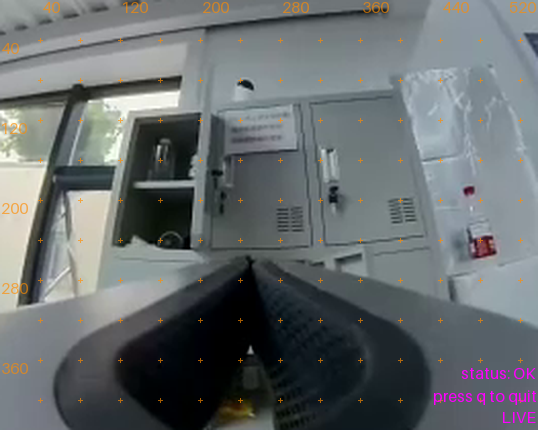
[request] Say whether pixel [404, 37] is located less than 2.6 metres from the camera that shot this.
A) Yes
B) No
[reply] A)
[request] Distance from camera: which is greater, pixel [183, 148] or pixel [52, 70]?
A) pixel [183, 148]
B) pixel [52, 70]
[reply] B)
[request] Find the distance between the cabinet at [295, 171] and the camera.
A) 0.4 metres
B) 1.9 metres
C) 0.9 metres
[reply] C)
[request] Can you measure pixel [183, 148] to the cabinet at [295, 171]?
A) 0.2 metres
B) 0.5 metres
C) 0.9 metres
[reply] B)
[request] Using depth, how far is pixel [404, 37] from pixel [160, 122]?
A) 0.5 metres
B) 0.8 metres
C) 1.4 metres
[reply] C)
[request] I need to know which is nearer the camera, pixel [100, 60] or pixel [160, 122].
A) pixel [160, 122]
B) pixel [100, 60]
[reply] A)
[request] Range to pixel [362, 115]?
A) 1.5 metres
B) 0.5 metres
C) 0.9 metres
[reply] C)
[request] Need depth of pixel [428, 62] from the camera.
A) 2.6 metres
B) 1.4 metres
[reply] B)
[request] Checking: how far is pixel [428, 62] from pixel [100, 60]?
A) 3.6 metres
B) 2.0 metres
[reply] B)
